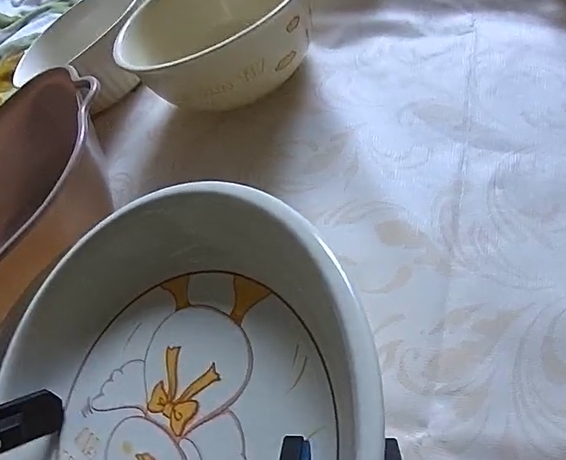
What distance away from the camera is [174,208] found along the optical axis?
17.2 cm

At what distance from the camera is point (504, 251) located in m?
0.159

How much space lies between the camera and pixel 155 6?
280 mm

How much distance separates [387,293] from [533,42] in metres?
0.149

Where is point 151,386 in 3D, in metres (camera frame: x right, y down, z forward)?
(-0.047, 0.053, 0.162)

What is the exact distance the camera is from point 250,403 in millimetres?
135

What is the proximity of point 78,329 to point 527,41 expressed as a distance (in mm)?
243

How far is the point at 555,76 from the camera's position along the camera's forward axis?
7.54 inches

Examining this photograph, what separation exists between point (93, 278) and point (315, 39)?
0.167 metres

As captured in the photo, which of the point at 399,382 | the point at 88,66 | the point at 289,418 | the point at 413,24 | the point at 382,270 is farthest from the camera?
the point at 88,66

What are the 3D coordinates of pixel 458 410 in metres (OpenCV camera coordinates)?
(0.054, 0.054, 0.137)

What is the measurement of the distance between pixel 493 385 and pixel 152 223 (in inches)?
5.16

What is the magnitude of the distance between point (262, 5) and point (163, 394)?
0.218m

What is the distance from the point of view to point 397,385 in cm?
14.8

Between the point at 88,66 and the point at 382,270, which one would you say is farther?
the point at 88,66

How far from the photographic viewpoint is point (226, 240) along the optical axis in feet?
0.530

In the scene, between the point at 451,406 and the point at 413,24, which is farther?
the point at 413,24

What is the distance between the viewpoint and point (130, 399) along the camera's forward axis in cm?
16.5

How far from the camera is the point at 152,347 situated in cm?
17.1

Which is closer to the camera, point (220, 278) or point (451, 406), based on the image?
point (451, 406)

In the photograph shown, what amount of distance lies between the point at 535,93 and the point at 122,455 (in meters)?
0.221

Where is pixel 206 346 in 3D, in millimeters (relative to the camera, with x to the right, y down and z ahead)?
(-25, 37, 156)

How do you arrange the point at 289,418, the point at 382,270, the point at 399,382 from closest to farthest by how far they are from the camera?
the point at 289,418, the point at 399,382, the point at 382,270
